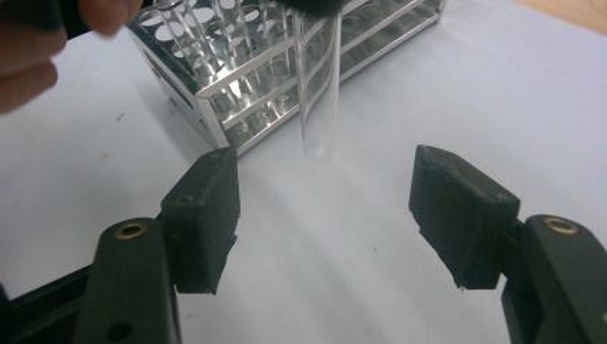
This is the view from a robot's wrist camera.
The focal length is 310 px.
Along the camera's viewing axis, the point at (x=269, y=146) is 9.2in out.
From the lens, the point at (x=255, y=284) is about 7.1in away.
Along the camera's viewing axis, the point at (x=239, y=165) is 8.9in out.
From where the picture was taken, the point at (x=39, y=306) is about 2.4in away.
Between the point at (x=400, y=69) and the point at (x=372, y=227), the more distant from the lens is the point at (x=400, y=69).
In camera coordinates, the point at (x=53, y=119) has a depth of 10.5in.
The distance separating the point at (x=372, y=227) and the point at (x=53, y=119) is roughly 11.1in.
